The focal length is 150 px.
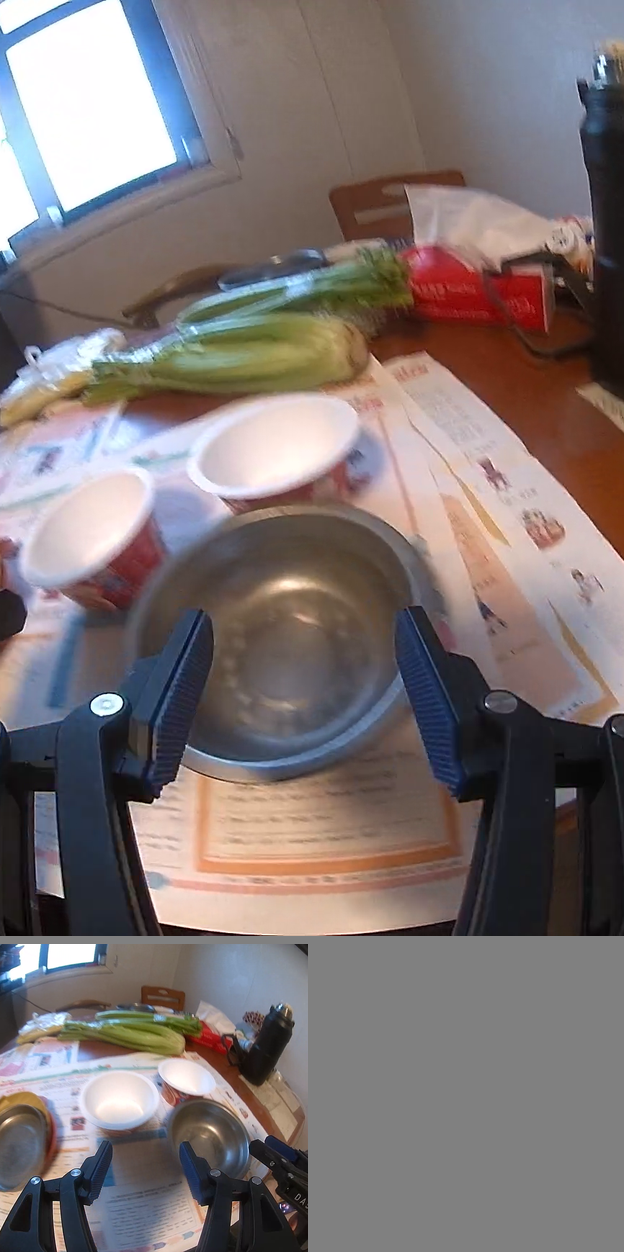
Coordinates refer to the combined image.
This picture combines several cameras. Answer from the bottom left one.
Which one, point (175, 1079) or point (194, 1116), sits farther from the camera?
point (175, 1079)

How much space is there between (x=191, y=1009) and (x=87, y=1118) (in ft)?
4.301

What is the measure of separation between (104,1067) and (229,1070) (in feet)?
1.208

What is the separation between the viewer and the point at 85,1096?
7.29 inches

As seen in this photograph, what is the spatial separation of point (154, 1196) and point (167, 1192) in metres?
0.019

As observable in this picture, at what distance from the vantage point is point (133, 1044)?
1.219ft

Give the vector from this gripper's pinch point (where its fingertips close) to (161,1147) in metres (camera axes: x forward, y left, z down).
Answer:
(0.077, -0.017, 0.030)

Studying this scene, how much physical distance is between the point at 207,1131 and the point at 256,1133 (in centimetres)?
14.0

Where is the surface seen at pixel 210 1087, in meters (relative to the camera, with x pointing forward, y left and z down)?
(0.245, -0.099, -0.020)

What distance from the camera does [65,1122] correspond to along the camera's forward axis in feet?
0.662

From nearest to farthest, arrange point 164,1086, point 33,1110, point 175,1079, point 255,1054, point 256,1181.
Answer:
point 256,1181 → point 33,1110 → point 164,1086 → point 175,1079 → point 255,1054

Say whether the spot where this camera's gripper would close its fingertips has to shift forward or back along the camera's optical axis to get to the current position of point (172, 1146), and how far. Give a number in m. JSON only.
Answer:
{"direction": "forward", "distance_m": 0.041}

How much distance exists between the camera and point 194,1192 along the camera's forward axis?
2.72 inches

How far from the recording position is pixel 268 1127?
282 millimetres

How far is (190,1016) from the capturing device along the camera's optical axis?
1.265ft

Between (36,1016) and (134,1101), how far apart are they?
21.37 inches

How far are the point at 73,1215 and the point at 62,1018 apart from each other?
61.4 cm

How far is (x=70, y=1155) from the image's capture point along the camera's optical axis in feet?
0.554

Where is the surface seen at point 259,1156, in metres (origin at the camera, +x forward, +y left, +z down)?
(0.117, -0.114, 0.059)

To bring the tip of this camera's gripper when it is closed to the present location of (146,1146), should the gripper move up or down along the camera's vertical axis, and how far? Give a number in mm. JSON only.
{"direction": "down", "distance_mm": 28}

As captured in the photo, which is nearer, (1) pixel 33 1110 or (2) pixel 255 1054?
(1) pixel 33 1110

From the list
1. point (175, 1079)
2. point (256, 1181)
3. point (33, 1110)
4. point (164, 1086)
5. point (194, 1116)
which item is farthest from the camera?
point (175, 1079)

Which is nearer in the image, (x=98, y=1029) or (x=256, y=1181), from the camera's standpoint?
(x=256, y=1181)

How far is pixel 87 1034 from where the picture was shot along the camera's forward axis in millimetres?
374

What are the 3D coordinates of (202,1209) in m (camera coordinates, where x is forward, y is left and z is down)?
(0.150, -0.069, 0.151)

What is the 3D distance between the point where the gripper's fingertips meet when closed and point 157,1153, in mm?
79

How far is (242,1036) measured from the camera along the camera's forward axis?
55.3 centimetres
